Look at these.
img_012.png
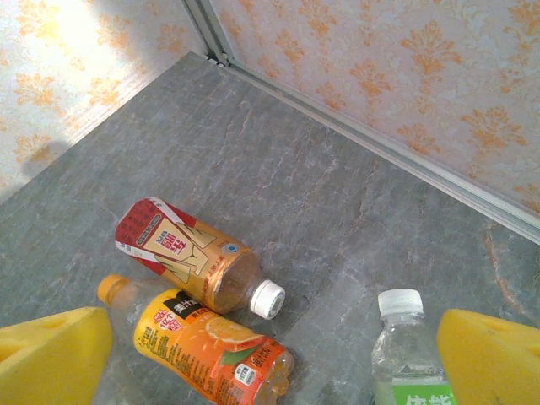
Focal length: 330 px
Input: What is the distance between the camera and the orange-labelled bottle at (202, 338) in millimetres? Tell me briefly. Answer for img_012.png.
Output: The camera is 258mm from the orange-labelled bottle at (202, 338).
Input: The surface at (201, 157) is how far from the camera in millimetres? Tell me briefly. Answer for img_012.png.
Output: It's roughly 446mm from the lens.
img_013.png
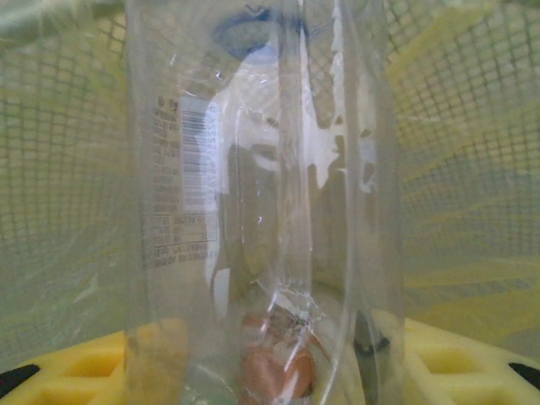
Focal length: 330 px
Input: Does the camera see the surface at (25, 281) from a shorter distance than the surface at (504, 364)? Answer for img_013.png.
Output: Nope
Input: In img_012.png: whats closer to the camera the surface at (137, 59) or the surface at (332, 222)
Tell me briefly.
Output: The surface at (332, 222) is in front.
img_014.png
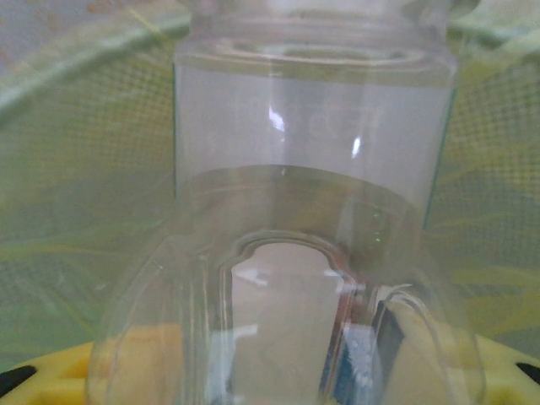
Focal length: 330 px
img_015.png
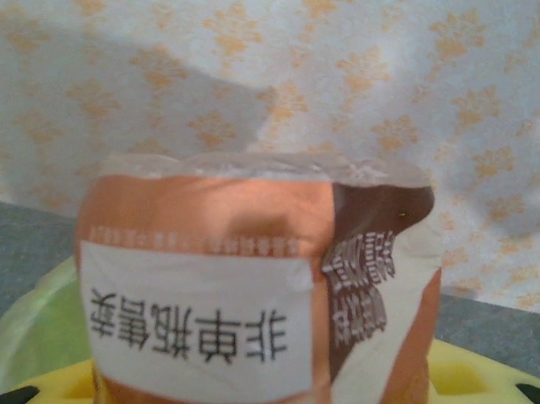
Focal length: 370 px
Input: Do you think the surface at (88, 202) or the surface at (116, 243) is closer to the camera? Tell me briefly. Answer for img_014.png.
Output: Looks like the surface at (88, 202).
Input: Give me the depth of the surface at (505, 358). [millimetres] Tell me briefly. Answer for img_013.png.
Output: Depth: 63mm.
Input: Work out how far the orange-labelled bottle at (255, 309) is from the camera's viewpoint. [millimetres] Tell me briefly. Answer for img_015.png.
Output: It's about 54mm away.
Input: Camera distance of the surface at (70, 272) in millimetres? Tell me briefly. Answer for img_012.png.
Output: I'd say 409mm.
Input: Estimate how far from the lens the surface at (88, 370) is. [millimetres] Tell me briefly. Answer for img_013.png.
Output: That's 72mm.
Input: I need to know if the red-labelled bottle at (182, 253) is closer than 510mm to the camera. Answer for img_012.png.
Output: Yep
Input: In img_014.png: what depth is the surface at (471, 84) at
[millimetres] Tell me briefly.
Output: Approximately 103mm.
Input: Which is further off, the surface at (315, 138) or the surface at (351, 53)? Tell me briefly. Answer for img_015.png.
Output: The surface at (315, 138), by depth.
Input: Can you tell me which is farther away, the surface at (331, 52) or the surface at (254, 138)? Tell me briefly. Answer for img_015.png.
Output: Farther: the surface at (254, 138)
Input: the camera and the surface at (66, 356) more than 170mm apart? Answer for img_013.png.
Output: Nope
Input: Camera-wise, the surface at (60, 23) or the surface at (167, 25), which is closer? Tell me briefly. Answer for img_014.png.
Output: It's the surface at (167, 25).
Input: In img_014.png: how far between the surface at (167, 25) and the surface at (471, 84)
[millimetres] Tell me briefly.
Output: Close to 98mm.
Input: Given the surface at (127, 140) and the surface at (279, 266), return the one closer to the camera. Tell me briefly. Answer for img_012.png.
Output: The surface at (279, 266) is closer.
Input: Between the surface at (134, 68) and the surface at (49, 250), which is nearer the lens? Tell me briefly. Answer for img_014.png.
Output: It's the surface at (134, 68).
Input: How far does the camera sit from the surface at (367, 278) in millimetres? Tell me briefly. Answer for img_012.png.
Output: About 304mm.
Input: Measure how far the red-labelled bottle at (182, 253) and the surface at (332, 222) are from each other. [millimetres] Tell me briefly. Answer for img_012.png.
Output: approx 153mm
